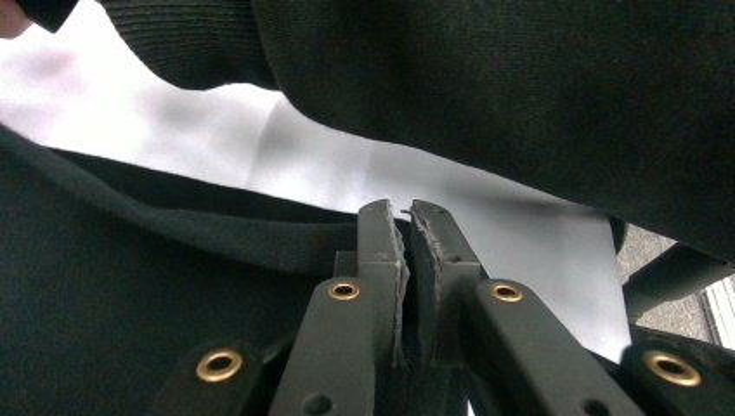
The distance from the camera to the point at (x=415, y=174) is 19.5 cm.
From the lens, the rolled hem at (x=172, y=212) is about 14.3 cm away.
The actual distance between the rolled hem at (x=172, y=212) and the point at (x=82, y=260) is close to 3.2 cm.
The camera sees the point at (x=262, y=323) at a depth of 11.8 cm.
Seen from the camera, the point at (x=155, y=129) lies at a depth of 18.4 cm.
